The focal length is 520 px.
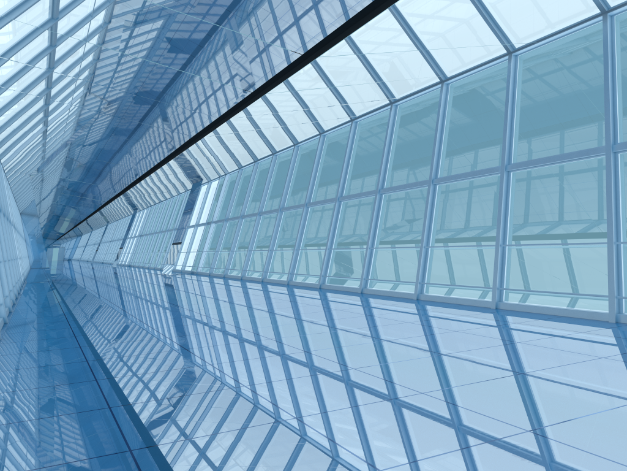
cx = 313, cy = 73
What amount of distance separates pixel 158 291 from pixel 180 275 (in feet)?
29.2

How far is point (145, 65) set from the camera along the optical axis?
8.43 metres

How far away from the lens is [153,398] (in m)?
3.85

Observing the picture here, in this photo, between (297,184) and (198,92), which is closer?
(198,92)

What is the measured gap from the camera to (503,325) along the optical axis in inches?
257

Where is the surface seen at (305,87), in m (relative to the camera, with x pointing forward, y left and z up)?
(9.14, 0.15, -0.24)

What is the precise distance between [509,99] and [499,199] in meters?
1.90

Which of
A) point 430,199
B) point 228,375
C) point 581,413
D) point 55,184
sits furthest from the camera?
point 55,184

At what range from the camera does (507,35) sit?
849cm

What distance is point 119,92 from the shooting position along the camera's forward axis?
32.5ft

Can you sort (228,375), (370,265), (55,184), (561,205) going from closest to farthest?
(228,375) → (370,265) → (55,184) → (561,205)

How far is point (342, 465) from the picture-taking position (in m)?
2.58

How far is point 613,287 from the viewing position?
6615 mm

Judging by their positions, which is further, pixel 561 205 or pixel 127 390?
pixel 561 205

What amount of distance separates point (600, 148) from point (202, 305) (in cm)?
767

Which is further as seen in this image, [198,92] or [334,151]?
[334,151]

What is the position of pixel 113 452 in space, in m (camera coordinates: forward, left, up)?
(2.85, 1.10, -2.08)

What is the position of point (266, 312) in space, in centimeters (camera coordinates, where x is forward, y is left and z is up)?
(871, 80, -401)

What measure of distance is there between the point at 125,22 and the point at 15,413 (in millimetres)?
4633

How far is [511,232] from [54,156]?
1734 inches

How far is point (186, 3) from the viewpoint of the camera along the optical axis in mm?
6312

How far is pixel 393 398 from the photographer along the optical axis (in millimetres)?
3656

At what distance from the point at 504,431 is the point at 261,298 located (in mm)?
8800
